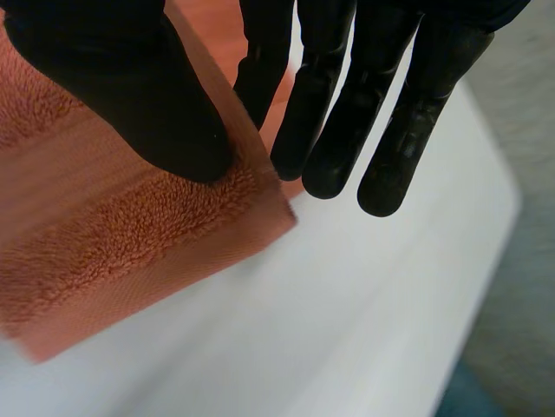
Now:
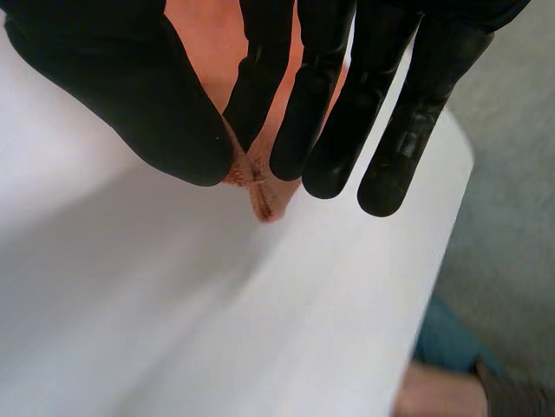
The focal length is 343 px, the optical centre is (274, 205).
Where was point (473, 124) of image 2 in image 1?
[523, 166]
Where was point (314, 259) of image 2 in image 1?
[325, 323]
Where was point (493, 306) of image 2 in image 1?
[523, 363]
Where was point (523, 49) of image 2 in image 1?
out of view
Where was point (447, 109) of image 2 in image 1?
[494, 146]
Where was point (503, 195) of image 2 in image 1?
[548, 247]
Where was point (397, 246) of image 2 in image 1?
[423, 307]
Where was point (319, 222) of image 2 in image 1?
[336, 279]
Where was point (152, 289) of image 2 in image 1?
[127, 359]
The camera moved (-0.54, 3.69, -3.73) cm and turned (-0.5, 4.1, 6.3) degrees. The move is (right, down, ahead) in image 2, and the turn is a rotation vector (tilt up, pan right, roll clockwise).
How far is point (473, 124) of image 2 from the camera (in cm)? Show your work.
Match in image 1: (523, 166)
Lens distortion: small
Corrected for the turn = (523, 166) rotated by (0.5, -4.1, -6.3) degrees = (482, 140)
Parallax in y = 140 - 124 = 16 px
Pixels from centre = 140 - 205 = -65 px
Depth = (focal length · move down - pixels from centre · move ahead) / parallax = (343 · 3.69 - (-65) · (-3.73)) / 16 = (1265.67 - 242.45) / 16 = 1023.22 / 16 = 64.0 cm
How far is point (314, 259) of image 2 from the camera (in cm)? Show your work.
Match in image 1: (325, 323)
Lens distortion: small
Corrected for the turn = (325, 323) rotated by (0.5, -4.1, -6.3) degrees = (312, 314)
Parallax in y = 314 - 259 = 55 px
Pixels from centre = 314 - 205 = 109 px
Depth = (focal length · move down - pixels from centre · move ahead) / parallax = (343 · 3.69 - 109 · (-3.73)) / 55 = (1265.67 - (-406.57)) / 55 = 1672.24 / 55 = 30.4 cm
